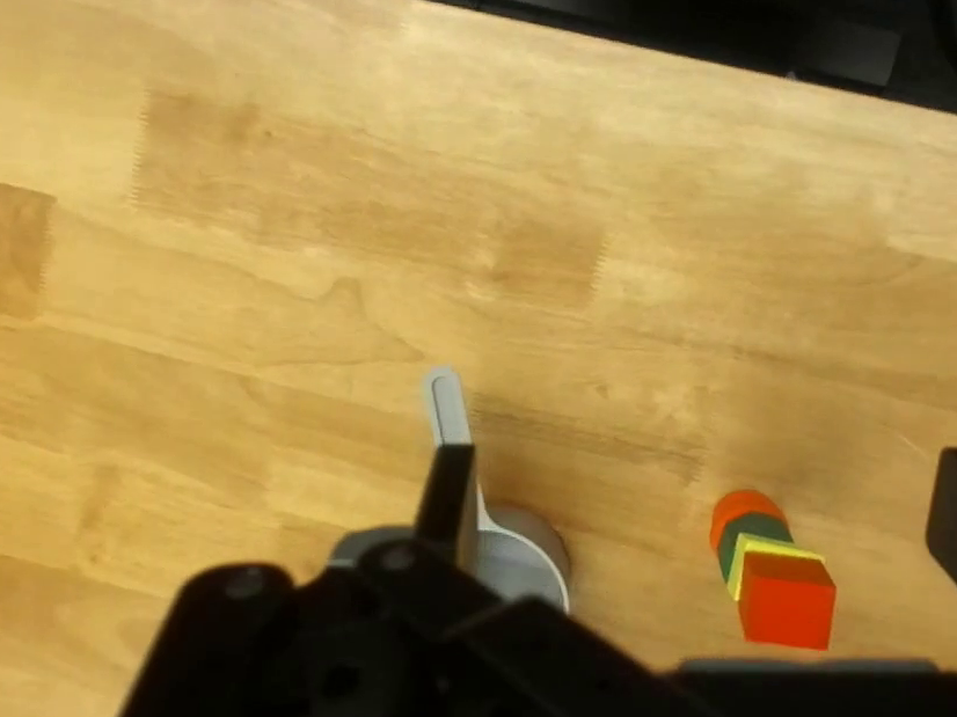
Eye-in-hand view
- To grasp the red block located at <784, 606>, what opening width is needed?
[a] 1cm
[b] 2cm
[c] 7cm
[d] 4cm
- [d]
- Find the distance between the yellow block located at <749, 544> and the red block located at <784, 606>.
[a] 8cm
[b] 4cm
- [b]
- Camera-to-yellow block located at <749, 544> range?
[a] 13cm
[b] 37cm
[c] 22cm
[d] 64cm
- [b]
